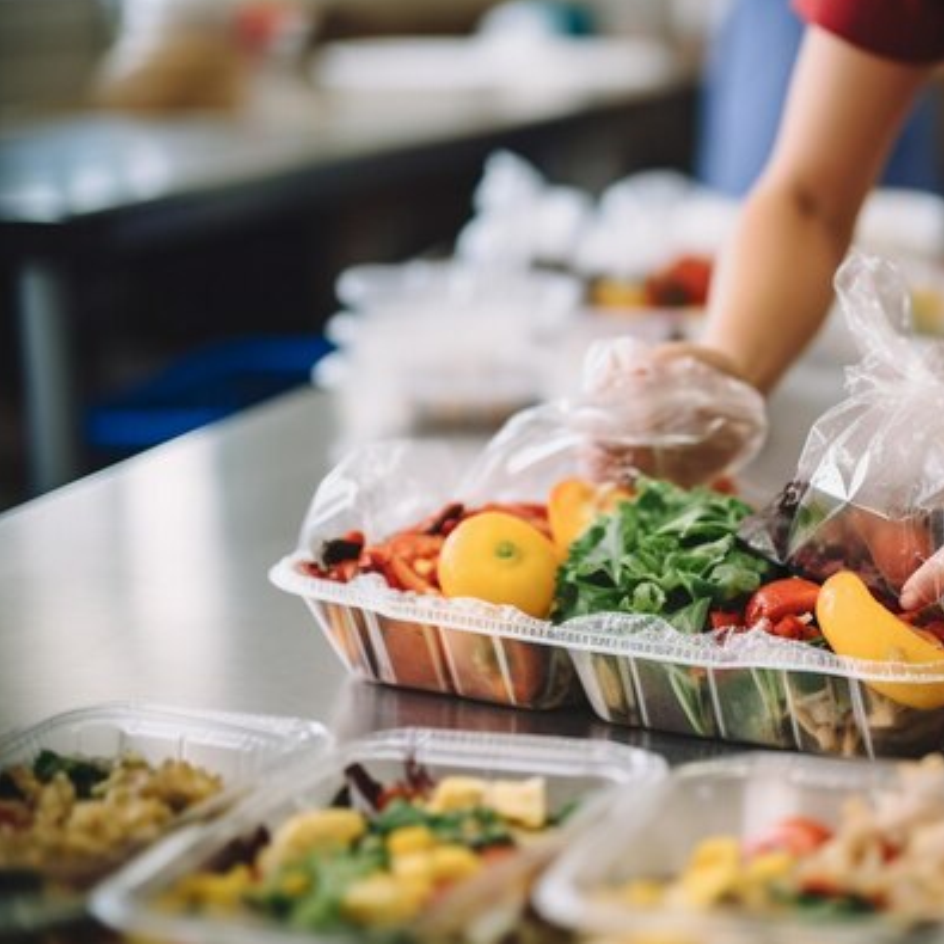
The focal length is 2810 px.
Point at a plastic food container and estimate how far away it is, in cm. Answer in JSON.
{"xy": [651, 670], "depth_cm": 147.3}
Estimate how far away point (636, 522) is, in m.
1.554
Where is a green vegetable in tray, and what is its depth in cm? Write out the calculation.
Position in the image: (663, 558)
Edge pixels: (558, 579), (765, 560)
Span in pixels = √((765 − 558)² + (579 − 560)²) = 208 px
Physical span ≈ 11.3 cm
Depth = focal length × physical span / span in pixels = 2810 × 11.3 / 208 = 152.7 cm
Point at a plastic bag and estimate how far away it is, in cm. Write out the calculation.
Position in the image: (895, 452)
Edge pixels: (866, 581), (897, 271)
Span in pixels = √((897 − 866)² + (581 − 271)²) = 312 px
Physical span ≈ 17.2 cm
Depth = focal length × physical span / span in pixels = 2810 × 17.2 / 312 = 154.9 cm
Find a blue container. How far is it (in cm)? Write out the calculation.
Position in the image: (201, 390)
Edge pixels: (87, 436), (328, 342)
Span in pixels = √((328 − 87)² + (436 − 342)²) = 259 px
Physical span ≈ 26.9 cm
Depth = focal length × physical span / span in pixels = 2810 × 26.9 / 259 = 291.8 cm
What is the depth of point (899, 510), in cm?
152.8
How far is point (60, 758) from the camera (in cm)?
139.4
